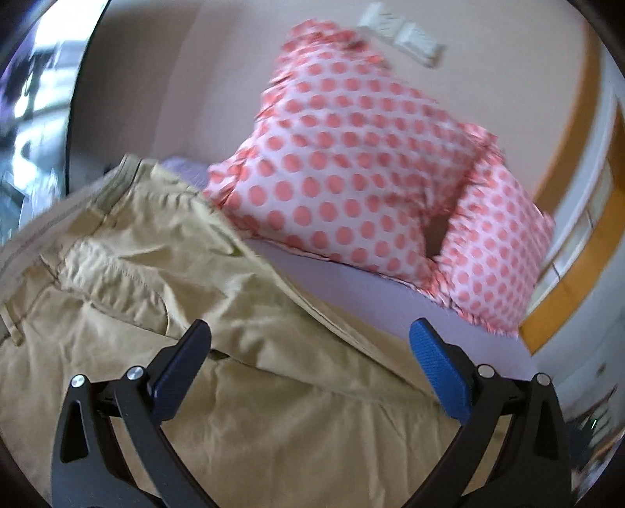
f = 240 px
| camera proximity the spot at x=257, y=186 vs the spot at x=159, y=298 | The spot at x=159, y=298 |
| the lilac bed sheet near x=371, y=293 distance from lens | 14.5in |
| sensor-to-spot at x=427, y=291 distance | 18.1in |
